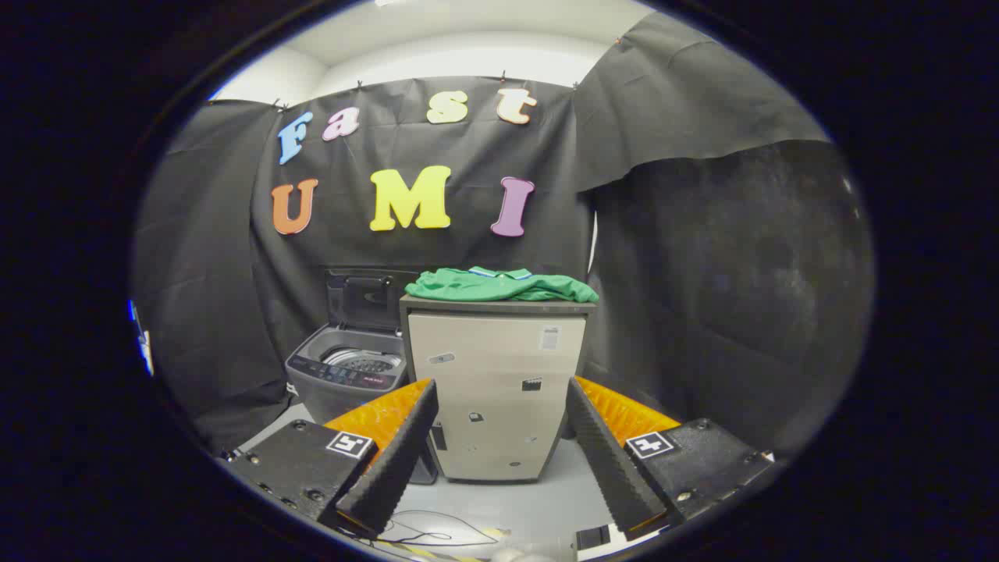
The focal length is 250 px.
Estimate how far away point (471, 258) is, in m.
1.073
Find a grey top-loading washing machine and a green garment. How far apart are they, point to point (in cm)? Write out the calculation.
Grey top-loading washing machine: at (347, 375), depth ≈ 45.7 cm
Green garment: at (501, 285), depth ≈ 52.5 cm
Difference in the image plane ≈ 42.9 cm
Depth difference = 52.5 - 45.7 = 6.8 cm
Distance = √(difference in the image plane² + depth difference²) = √(42.9² + 6.8²) = 43.4 cm
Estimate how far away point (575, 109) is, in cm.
90.1
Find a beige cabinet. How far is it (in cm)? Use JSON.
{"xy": [496, 389], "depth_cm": 51.5}
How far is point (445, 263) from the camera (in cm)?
105.8
